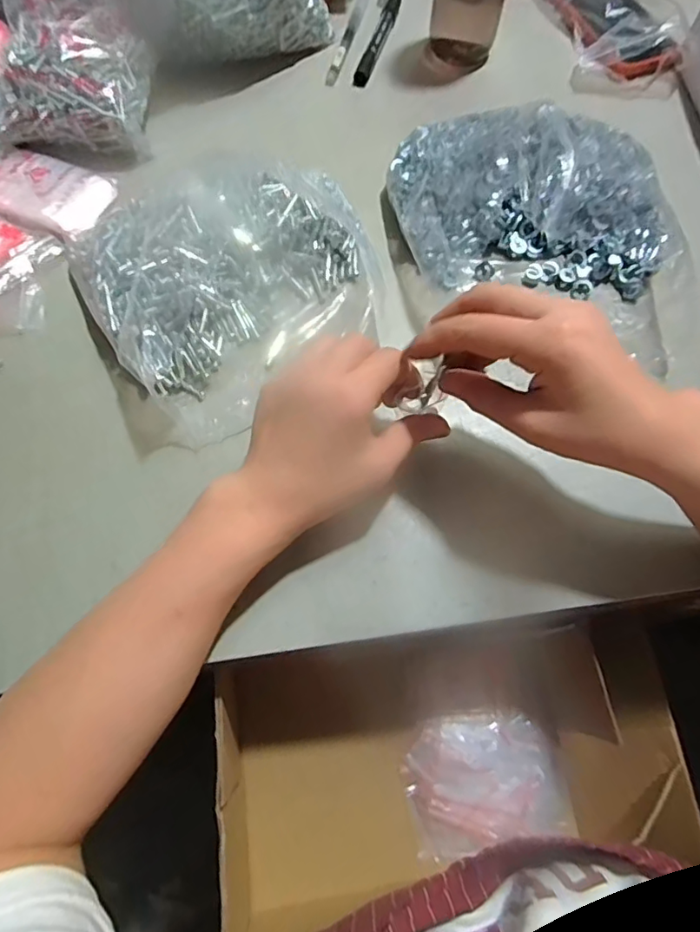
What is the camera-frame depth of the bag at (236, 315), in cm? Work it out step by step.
Edges: (110, 347), (366, 236)
Actual span parallel to the image plane ≈ 21.4 cm
Apparent span = √((366 − 110)² + (347 − 236)²) = 279 px
Focal length ≈ 540 px
Depth = focal length × actual span ÷ apparent span = 540 × 21.4 ÷ 279 = 41.4 cm
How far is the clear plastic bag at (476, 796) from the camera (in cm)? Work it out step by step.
Edges: (407, 799), (554, 760)
Actual span parallel to the image plane ≈ 12.6 cm
Apparent span = √((554 − 407)² + (799 − 760)²) = 152 px
Depth = focal length × actual span ÷ apparent span = 540 × 12.6 ÷ 152 = 44.8 cm
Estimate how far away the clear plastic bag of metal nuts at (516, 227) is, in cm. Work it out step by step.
Edges: (389, 238), (681, 238)
Actual span parallel to the image plane ≈ 23.4 cm
Apparent span = 681 − 389 = 292 px
Depth = focal length × actual span ÷ apparent span = 540 × 23.4 ÷ 292 = 43.3 cm
